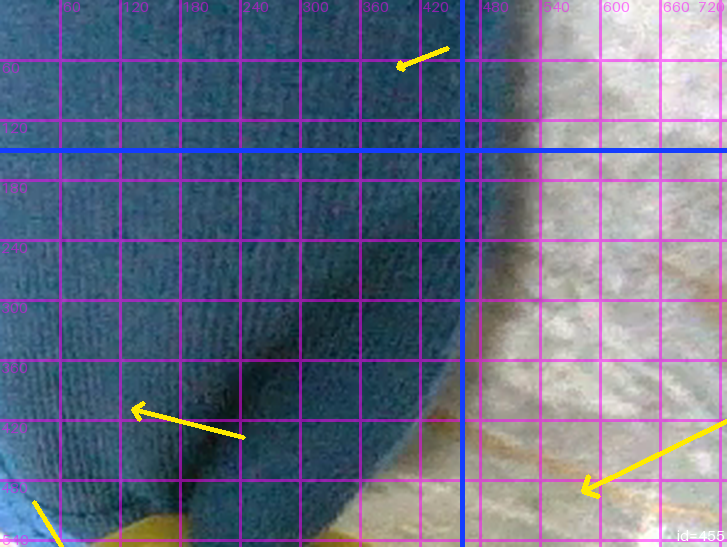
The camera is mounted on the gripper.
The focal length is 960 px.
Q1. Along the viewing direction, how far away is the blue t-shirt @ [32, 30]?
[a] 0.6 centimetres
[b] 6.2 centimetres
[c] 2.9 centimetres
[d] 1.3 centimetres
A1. b

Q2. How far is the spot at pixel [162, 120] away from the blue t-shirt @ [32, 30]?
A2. 1.1 centimetres

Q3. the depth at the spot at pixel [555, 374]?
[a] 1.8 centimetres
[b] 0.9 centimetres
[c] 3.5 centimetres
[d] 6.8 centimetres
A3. d

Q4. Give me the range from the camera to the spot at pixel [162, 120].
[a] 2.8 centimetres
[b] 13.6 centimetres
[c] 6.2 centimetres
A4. c

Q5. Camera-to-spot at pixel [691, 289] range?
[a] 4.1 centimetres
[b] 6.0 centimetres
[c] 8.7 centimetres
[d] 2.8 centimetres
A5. b

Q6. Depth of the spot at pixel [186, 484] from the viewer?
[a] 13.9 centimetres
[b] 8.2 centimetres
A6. b

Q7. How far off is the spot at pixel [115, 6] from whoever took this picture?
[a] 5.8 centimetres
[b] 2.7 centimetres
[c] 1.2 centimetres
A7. a

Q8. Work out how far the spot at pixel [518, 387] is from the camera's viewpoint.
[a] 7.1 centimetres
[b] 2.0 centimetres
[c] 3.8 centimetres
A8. a

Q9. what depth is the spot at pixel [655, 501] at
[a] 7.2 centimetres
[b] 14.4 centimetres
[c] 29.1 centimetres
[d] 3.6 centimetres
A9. a

